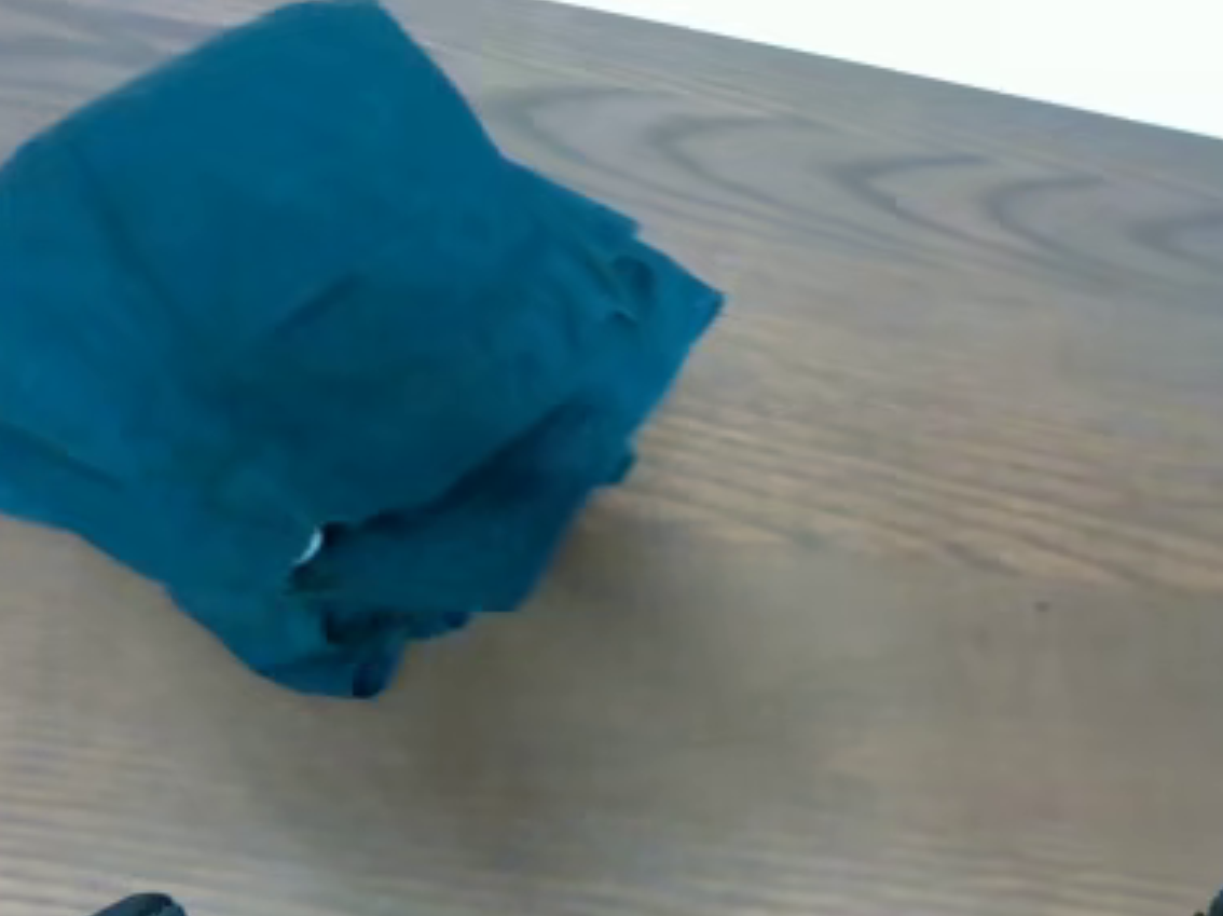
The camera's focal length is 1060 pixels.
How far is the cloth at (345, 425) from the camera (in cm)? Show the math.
True span: about 25.5 cm
Endpoints: (22, 149), (533, 586)
Span in pixels = sqrt((533 - 22)^2 + (586 - 149)^2) = 672 px
Distance from the camera = focal length * true span / span in pixels = 1060 * 25.5 / 672 = 40.2 cm
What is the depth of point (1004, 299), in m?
0.60
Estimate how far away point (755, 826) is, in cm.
44.0
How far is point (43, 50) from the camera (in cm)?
52.9
